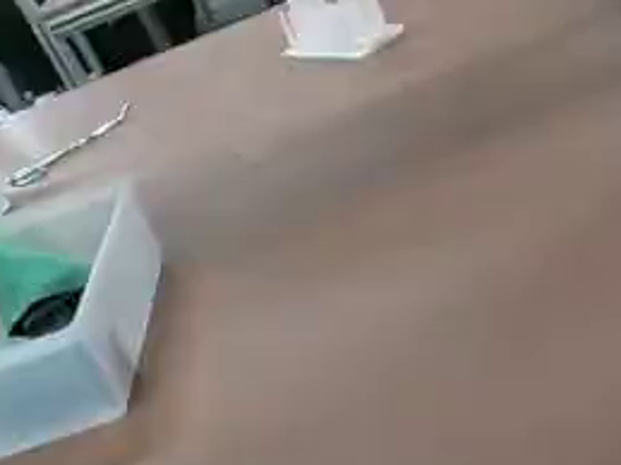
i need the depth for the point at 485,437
The camera is 61 cm from the point at 485,437.
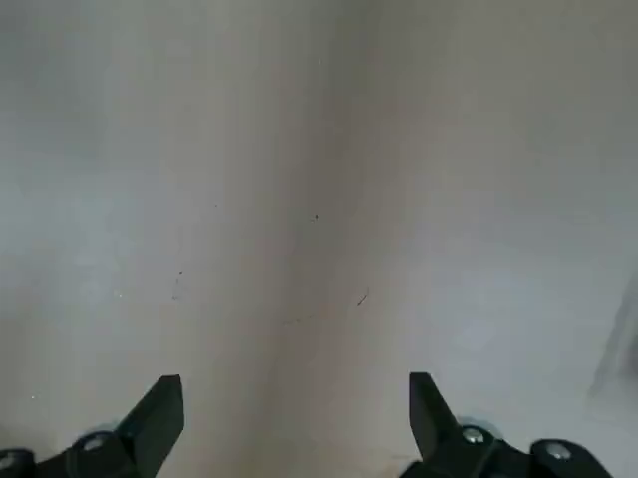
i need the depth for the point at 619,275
The camera is 40 cm from the point at 619,275.
